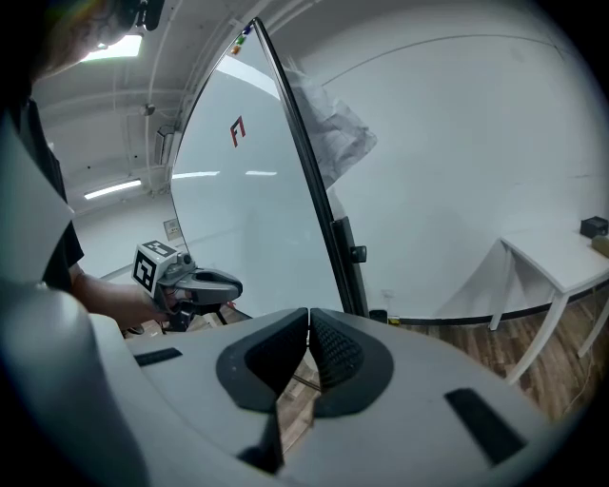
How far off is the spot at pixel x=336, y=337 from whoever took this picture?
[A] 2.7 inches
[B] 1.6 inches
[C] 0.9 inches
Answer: [A]
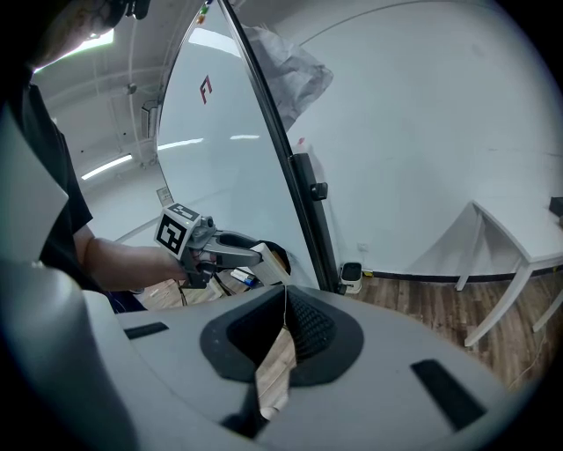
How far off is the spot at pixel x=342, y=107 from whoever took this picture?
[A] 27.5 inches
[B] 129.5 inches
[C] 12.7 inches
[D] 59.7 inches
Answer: [A]
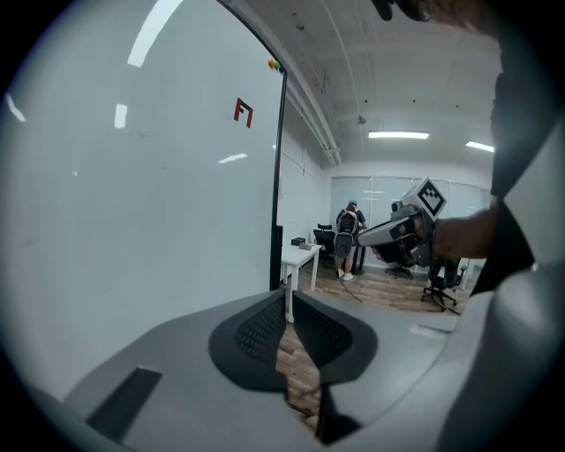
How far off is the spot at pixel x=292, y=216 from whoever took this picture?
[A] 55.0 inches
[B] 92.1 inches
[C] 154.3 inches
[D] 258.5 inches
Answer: [B]
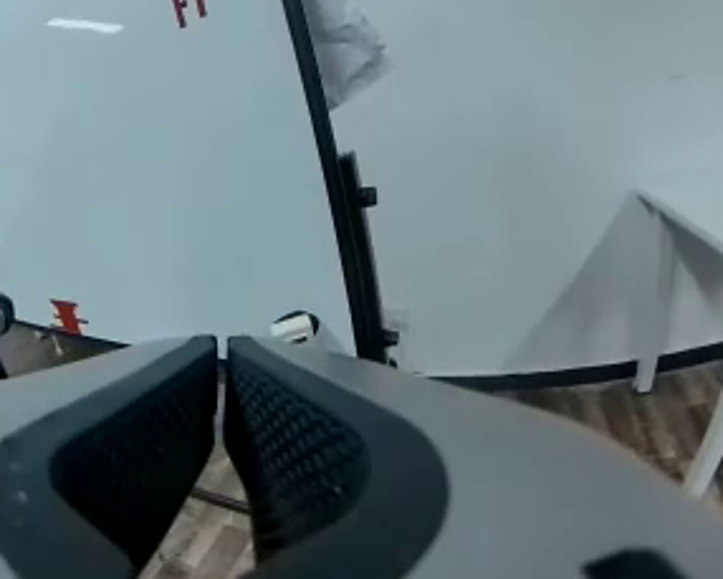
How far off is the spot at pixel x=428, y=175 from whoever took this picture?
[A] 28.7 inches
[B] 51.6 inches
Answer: [B]
